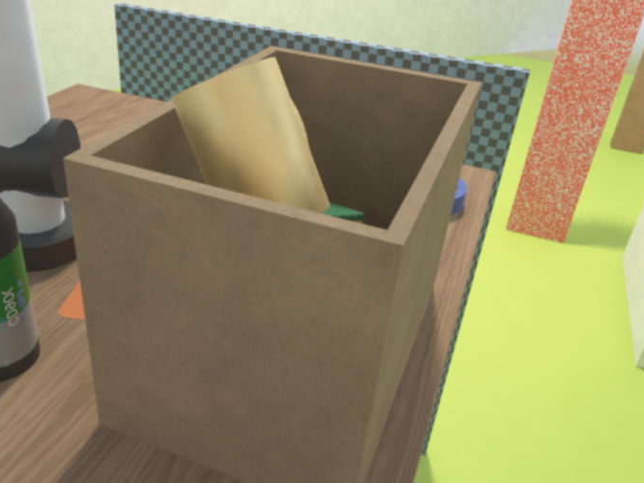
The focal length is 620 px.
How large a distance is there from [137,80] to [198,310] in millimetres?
986

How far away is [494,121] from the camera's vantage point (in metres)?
1.047

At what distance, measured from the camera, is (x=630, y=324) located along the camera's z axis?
1988 millimetres

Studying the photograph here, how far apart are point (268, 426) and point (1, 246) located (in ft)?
0.765

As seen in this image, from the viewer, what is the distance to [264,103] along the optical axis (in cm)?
38.2

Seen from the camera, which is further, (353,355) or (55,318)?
(55,318)

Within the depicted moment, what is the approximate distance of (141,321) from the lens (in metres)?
0.393

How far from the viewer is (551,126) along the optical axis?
2194 millimetres

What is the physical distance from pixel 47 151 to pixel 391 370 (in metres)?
0.374

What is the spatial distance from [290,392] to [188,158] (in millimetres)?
200

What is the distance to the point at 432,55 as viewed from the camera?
40.88 inches

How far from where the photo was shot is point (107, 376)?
0.432 meters

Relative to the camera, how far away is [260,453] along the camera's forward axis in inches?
16.31

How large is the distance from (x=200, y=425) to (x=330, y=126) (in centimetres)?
31.3

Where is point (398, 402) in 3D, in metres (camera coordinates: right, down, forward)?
(0.063, 0.132, 0.517)

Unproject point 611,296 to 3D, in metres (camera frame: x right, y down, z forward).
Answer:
(0.956, 0.182, 2.111)

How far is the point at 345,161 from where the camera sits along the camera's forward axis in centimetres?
61.5

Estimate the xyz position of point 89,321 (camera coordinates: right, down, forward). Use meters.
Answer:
(-0.157, 0.054, 0.410)

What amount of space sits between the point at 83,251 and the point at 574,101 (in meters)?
2.070
